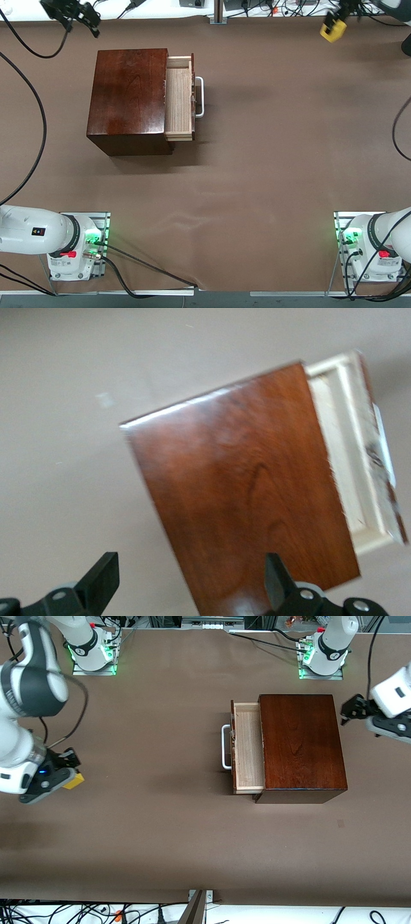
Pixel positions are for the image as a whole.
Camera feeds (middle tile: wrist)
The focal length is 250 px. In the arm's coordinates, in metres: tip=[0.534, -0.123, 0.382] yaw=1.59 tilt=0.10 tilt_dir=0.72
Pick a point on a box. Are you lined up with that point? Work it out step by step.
Box: at (247, 494)
Spot straight below the gripper: (191, 488)
Offset right in the picture ≈ 0.079 m
Offset up in the picture ≈ -0.012 m
Picture right, in the arm's axes = (cos(yaw), sin(yaw)) = (cos(1.59), sin(1.59)) = (-0.019, 1.000)
Picture up, in the arm's axes = (-sin(yaw), cos(yaw)) = (-1.000, -0.019)
Move = offset right * picture right + offset up * picture up = 0.079 * (-0.019, 1.000) + (-0.012) * (-1.000, -0.019) = (0.010, 0.079) m
Target = tip + move = (0.534, -0.123) + (0.010, 0.079) = (0.544, -0.044) m
Length of the move = sqrt(0.010^2 + 0.079^2) = 0.080 m
Lined up (within 0.02 m)? 0.080 >= 0.02, so no
